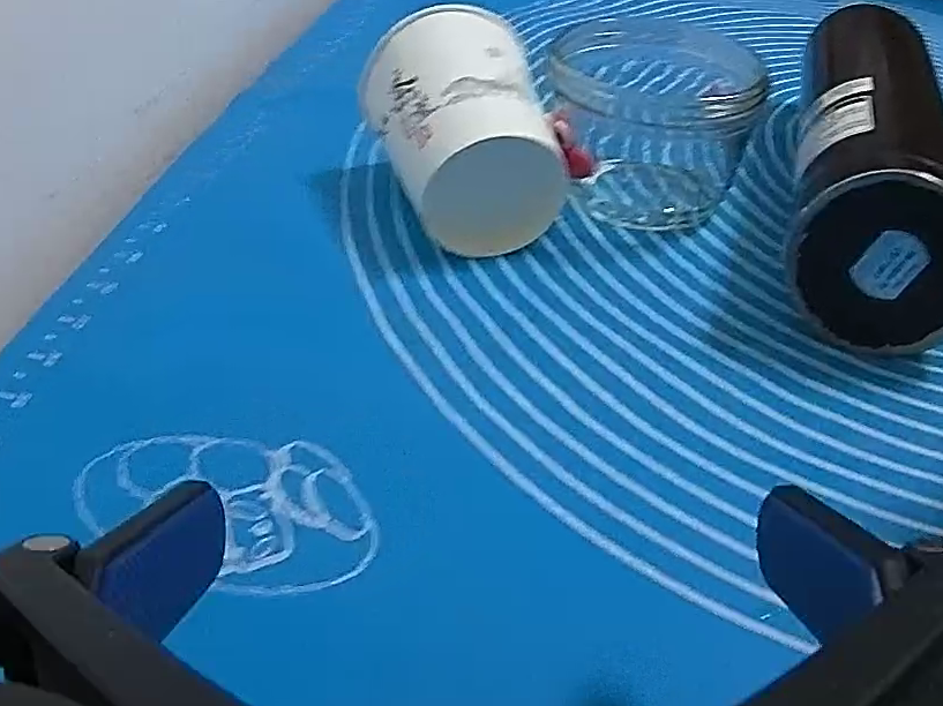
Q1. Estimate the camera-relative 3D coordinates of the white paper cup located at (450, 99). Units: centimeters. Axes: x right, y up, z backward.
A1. (-1.7, 6.4, -29.2)

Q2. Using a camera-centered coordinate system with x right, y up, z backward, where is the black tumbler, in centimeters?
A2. (12.0, 1.2, -24.8)

